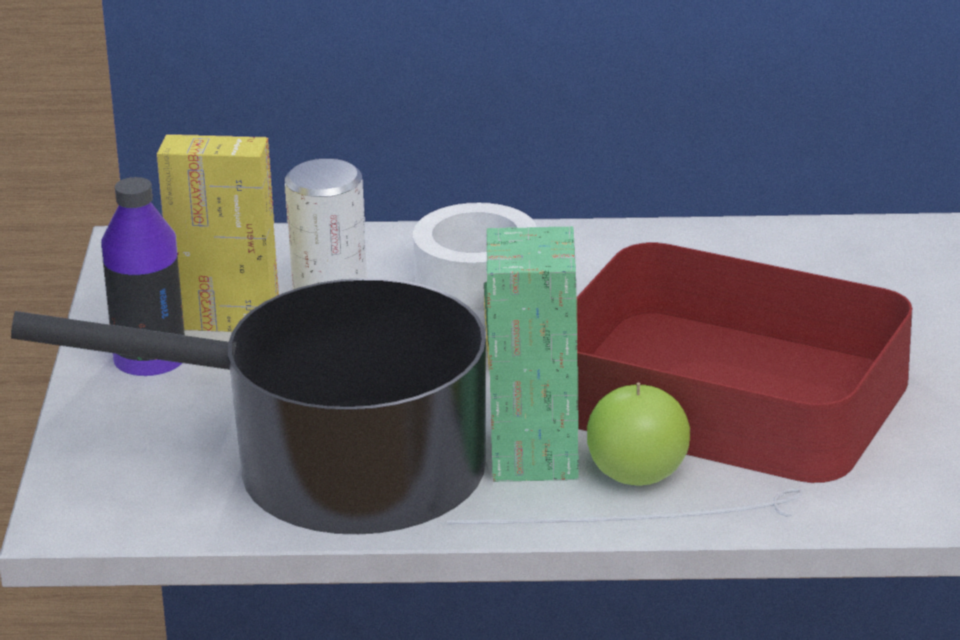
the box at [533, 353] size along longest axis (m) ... 0.20
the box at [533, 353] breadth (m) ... 0.07
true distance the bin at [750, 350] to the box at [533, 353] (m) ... 0.29
